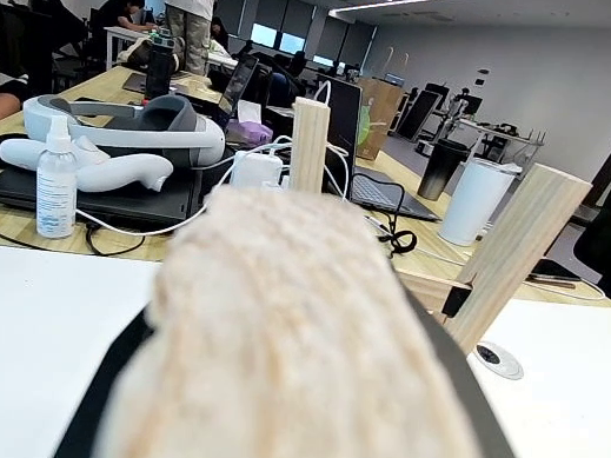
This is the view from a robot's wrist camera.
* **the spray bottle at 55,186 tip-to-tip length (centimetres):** 13.2
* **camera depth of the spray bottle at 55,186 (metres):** 0.382
